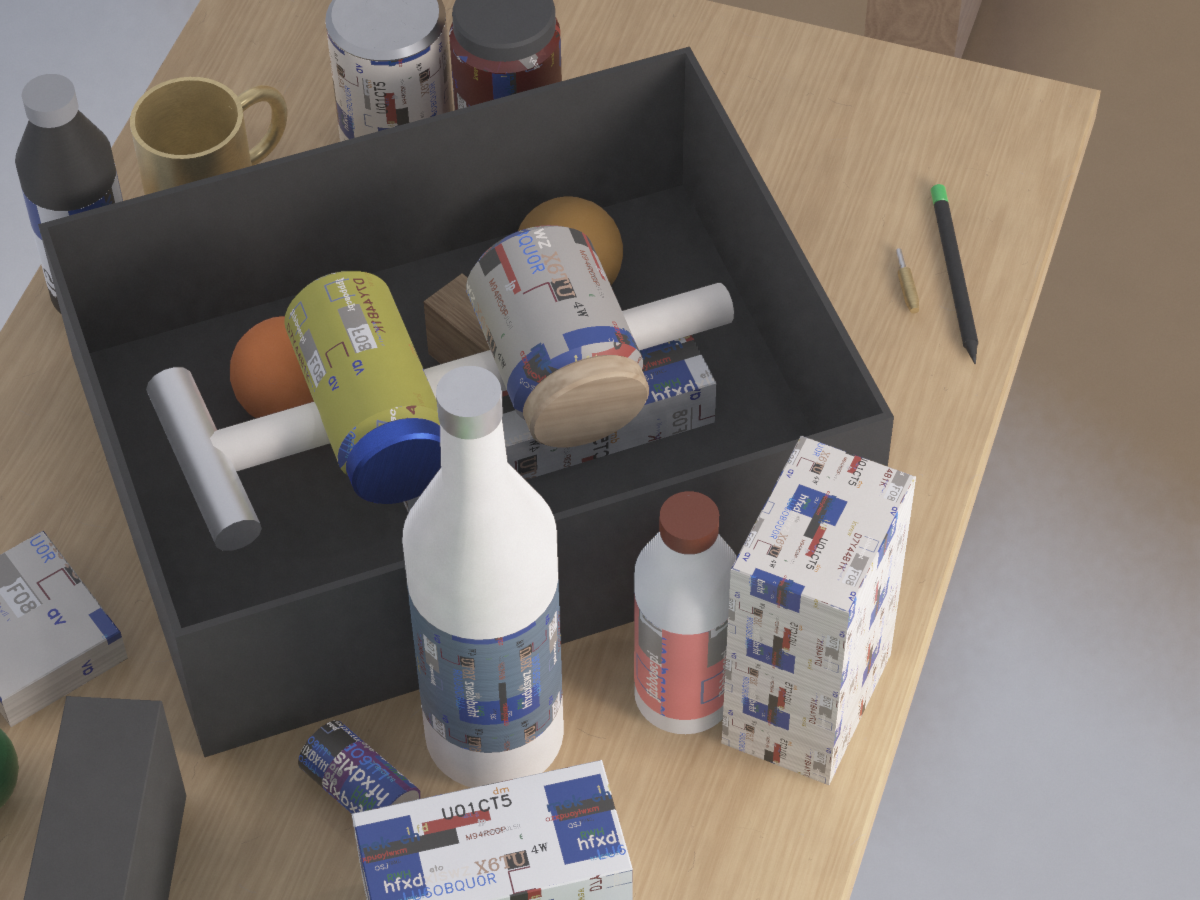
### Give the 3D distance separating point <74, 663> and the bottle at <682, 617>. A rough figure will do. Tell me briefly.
About 1 foot.

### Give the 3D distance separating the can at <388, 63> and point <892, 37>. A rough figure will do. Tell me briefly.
About 5 feet.

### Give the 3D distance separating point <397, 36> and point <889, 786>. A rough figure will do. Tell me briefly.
About 4 feet.

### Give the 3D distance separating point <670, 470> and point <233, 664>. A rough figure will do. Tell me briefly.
About 1 foot.

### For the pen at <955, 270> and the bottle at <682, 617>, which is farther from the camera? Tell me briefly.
The pen is the more distant one.

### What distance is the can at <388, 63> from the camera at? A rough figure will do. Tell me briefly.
Estimated at 5 feet.

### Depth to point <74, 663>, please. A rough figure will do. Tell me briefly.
Looks like 5 feet.

